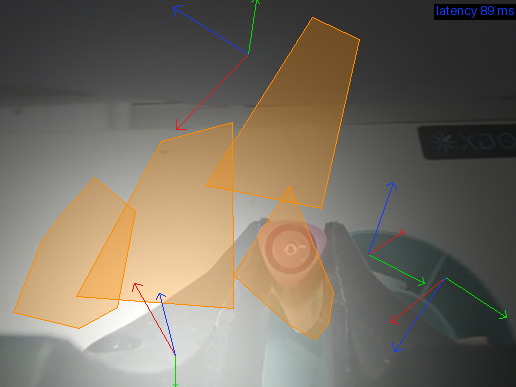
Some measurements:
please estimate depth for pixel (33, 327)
Looking through the camera, pixel (33, 327) is about 0.408 metres away.
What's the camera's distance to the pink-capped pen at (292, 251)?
The range from the camera to the pink-capped pen at (292, 251) is 0.131 metres.
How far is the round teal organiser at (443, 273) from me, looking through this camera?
The photo places the round teal organiser at (443, 273) at a depth of 0.339 metres.
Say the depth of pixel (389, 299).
In camera coordinates, pixel (389, 299) has a depth of 0.095 metres.
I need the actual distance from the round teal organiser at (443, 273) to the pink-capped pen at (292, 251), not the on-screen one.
The distance of the round teal organiser at (443, 273) from the pink-capped pen at (292, 251) is about 0.234 metres.
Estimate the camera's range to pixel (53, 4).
The range from the camera to pixel (53, 4) is 0.428 metres.
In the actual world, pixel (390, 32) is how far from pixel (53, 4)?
The estimated distance from pixel (53, 4) to pixel (390, 32) is 0.250 metres.
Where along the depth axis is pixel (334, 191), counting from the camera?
Pixel (334, 191) is at a depth of 0.459 metres.
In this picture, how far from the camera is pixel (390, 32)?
From the viewpoint of this photo, pixel (390, 32) is 0.456 metres away.
